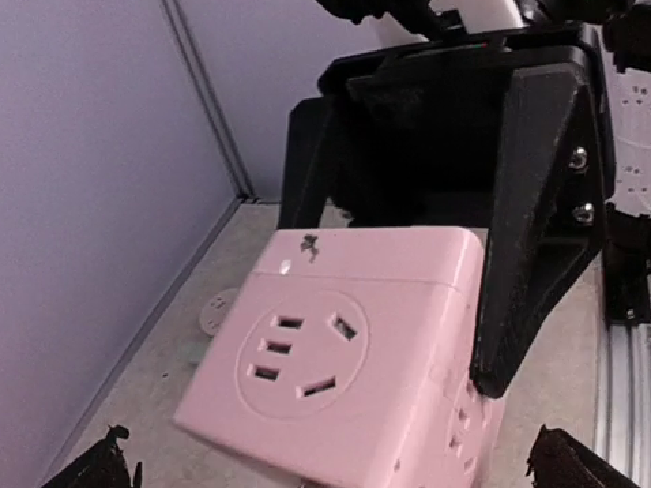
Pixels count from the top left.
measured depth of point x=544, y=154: 0.102 m.
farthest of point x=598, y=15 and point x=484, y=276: Point x=598, y=15.
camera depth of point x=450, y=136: 0.148 m.
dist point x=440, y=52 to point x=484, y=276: 0.073 m.
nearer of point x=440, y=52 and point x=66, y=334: Point x=440, y=52.
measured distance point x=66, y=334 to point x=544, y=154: 0.756 m.
